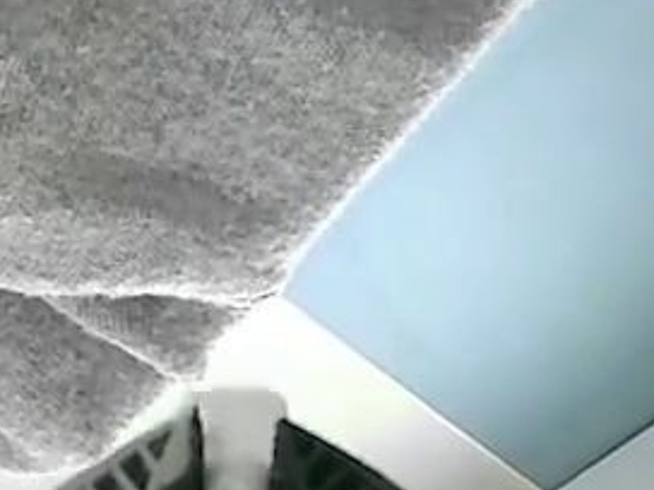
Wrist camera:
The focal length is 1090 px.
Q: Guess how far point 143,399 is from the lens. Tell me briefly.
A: Maybe 336 mm.
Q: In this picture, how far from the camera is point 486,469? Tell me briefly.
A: Its depth is about 1167 mm.
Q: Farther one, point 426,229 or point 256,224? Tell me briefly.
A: Point 426,229 is deeper.
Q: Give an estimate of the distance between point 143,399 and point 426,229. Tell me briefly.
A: About 661 mm apart.
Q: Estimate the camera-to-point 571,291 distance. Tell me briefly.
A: That's 1018 mm.
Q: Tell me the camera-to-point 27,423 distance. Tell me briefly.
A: It's about 325 mm away.
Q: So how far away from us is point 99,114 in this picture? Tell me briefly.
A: Point 99,114 sits about 257 mm away.
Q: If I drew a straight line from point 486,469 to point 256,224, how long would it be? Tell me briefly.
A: Approximately 913 mm.
